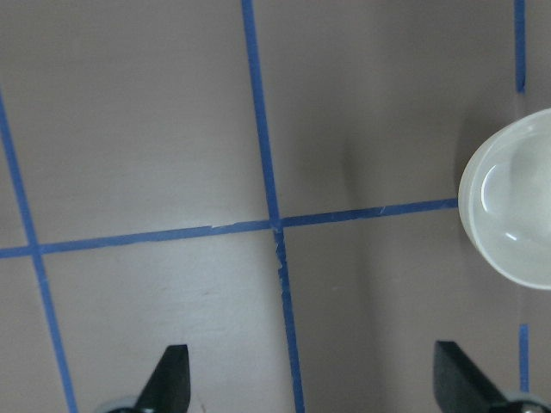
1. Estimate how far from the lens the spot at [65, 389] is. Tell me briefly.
418 millimetres.
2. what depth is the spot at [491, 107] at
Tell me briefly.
The camera is 374 millimetres from the spot at [491, 107].
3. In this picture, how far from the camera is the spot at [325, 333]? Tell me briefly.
Around 411 millimetres.
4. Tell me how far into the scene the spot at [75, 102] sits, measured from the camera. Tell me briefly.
It's about 368 millimetres away.
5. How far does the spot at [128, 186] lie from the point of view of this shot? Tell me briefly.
382 millimetres.
